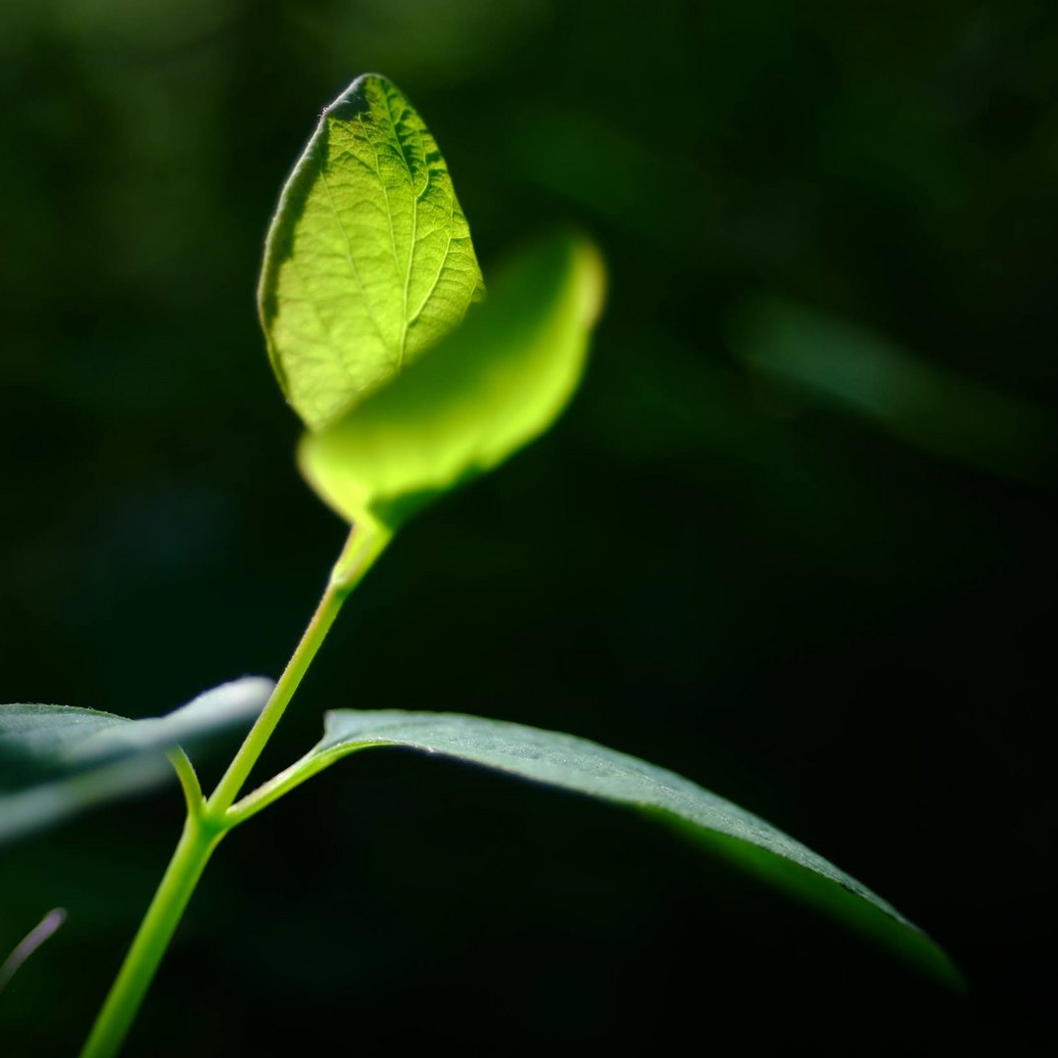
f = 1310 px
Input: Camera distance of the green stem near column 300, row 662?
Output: 8.8 cm
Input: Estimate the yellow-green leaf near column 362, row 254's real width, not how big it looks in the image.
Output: 1.4 cm
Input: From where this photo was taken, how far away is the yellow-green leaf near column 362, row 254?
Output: 8.3 cm
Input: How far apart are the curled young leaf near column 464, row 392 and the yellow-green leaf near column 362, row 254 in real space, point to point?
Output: 2.0 cm
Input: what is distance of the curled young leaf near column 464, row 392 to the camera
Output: 6.7 cm
